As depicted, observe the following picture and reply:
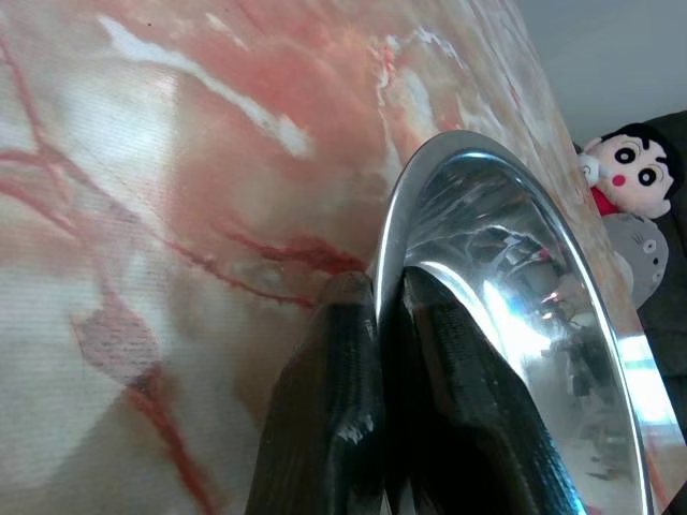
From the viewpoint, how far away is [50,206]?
9.2 cm

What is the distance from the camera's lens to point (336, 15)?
8.00 inches

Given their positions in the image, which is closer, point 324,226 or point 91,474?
point 91,474

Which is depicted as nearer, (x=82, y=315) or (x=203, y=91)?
(x=82, y=315)

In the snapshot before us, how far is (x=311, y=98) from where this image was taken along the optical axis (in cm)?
16.8

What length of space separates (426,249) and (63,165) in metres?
0.125

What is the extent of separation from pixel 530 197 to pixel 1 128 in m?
0.166

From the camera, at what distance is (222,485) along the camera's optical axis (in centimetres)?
9.6

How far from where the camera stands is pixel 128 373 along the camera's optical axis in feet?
0.297

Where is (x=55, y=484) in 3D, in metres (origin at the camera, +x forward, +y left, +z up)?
(0.076, 0.051, -0.039)

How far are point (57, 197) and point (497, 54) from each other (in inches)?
16.71

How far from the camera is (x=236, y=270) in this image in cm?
11.9

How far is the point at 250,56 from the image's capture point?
151mm

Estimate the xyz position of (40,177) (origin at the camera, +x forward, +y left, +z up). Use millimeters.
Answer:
(92, 65, 18)

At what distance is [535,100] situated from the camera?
0.467 meters

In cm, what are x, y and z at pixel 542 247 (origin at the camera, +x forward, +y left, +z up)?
(19.0, -8.5, 0.6)

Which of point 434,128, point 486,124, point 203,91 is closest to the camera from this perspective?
point 203,91

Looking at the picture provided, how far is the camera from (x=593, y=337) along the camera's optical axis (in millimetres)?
195

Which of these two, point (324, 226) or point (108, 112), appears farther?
point (324, 226)

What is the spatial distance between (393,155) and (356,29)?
71 millimetres

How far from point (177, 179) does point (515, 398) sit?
0.098 metres

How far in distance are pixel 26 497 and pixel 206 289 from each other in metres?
0.053

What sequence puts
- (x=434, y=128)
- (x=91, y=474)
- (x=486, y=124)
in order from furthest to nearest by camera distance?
(x=486, y=124)
(x=434, y=128)
(x=91, y=474)
